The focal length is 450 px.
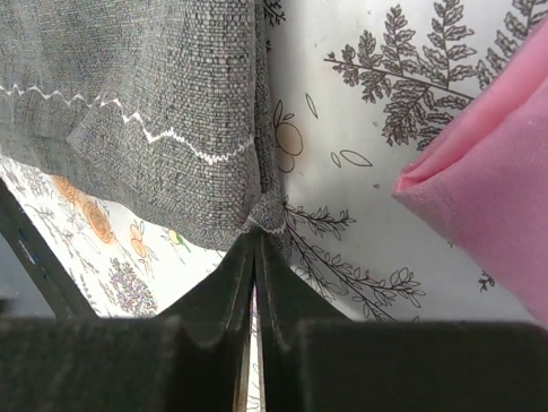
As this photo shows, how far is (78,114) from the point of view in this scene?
0.20 metres

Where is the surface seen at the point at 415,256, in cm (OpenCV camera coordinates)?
(3.6, 1.3, 11.5)

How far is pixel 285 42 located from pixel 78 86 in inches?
4.61

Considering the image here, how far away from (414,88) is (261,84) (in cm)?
4.2

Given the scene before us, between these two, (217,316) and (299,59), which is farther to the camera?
(299,59)

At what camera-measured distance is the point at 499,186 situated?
7.3 centimetres

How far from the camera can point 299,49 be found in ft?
0.36

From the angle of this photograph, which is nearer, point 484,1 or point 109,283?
point 484,1

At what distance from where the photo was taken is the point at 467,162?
76mm

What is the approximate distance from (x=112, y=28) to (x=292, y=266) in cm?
10.6

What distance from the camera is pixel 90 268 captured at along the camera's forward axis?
11.92 inches

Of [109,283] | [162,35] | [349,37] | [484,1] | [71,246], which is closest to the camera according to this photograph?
[484,1]

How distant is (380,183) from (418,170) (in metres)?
0.02

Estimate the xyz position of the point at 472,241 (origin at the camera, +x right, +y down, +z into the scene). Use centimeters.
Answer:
(3.6, 0.6, 8.2)

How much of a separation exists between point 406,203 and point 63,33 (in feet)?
0.53

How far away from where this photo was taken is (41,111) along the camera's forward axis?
219mm

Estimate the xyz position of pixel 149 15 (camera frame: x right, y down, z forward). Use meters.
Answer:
(-0.039, -0.060, 0.135)

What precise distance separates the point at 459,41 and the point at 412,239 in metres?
0.05

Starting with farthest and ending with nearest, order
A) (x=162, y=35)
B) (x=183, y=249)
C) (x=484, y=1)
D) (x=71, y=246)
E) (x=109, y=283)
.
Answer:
(x=71, y=246), (x=109, y=283), (x=183, y=249), (x=162, y=35), (x=484, y=1)

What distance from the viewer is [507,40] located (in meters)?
0.08

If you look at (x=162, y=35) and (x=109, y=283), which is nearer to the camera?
(x=162, y=35)

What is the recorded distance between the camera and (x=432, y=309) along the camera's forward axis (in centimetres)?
11.9

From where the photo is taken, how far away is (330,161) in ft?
0.39
